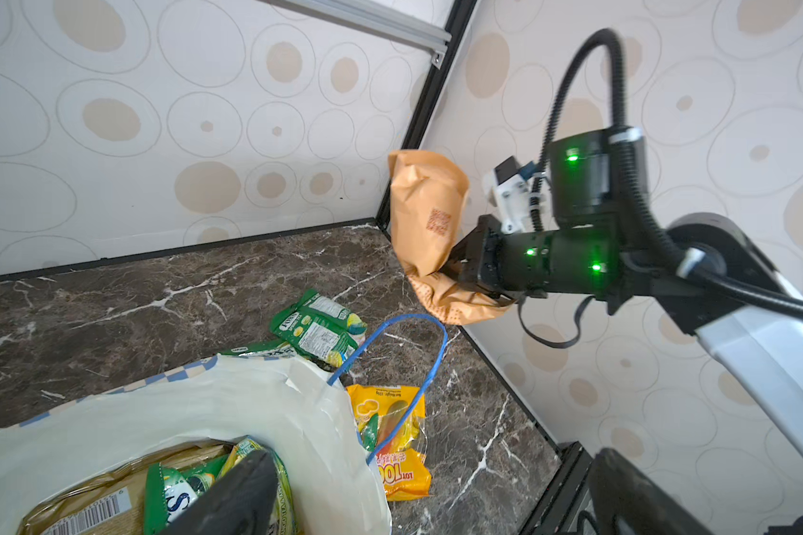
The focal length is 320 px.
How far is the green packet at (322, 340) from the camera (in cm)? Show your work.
Actual size: about 14.4 cm
Opposite edges: (282, 311), (347, 358)
Size in the image = sqrt((347 - 282)^2 + (358 - 311)^2) = 80 px
Distance from the camera = focal length * actual size / size in the image = 320 * 14.4 / 80 = 57.6 cm
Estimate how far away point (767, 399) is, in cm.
21.2
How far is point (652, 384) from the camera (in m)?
0.581
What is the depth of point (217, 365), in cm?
26.0
